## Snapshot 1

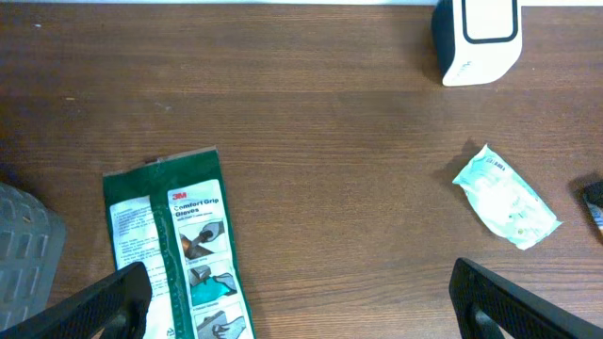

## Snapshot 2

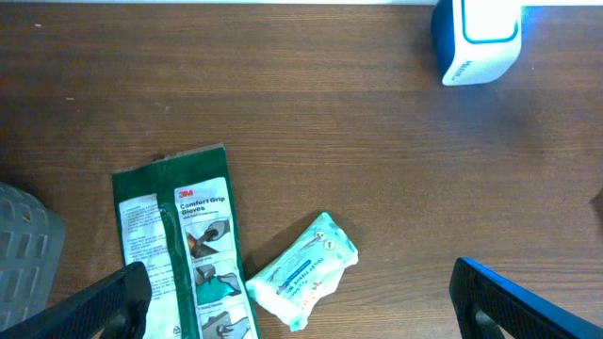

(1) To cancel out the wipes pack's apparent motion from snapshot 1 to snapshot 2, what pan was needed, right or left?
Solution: Left
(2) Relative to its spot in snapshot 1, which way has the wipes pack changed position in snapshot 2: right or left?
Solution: Left
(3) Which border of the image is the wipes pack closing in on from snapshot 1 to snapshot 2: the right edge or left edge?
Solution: Left edge
